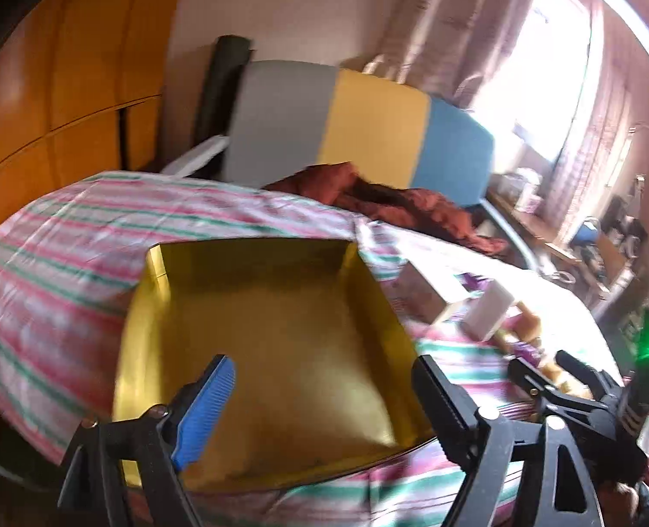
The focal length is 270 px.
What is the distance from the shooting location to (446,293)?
33.5 cm

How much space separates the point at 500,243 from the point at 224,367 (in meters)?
0.924

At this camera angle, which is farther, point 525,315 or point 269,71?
point 269,71

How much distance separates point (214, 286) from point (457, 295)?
0.330 metres

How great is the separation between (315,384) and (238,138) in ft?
3.253

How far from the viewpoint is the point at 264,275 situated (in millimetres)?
361

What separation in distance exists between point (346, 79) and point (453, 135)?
49.1 cm

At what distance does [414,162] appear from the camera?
3.232 ft

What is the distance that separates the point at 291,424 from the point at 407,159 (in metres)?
1.022

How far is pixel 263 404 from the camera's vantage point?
0.735 feet

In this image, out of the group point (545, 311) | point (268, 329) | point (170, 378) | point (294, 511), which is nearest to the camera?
point (294, 511)

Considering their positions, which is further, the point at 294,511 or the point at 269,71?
the point at 269,71

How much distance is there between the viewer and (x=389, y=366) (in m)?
0.279

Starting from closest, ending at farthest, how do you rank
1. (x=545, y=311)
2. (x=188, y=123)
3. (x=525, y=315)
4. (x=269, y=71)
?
(x=525, y=315) → (x=545, y=311) → (x=269, y=71) → (x=188, y=123)

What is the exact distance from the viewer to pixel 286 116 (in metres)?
0.911

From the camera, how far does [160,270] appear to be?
11.84 inches

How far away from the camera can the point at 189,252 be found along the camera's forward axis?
31.3 cm

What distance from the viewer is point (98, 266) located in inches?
11.77

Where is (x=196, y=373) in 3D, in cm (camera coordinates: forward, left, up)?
(23.0, 13.0, -10.9)

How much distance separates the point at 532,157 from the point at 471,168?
0.707m

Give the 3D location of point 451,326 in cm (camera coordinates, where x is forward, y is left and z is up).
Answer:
(36.7, -19.6, -9.4)

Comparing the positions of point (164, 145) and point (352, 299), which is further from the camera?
point (164, 145)

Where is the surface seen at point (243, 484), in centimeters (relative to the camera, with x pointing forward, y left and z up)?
(15.3, 6.6, -17.9)
